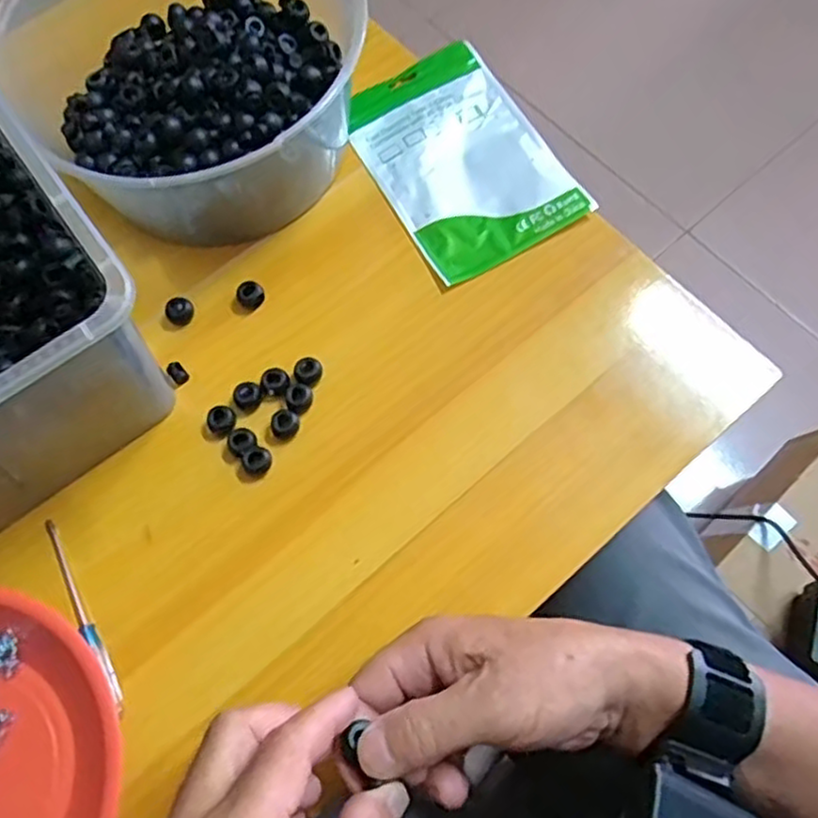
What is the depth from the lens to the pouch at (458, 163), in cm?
48.4
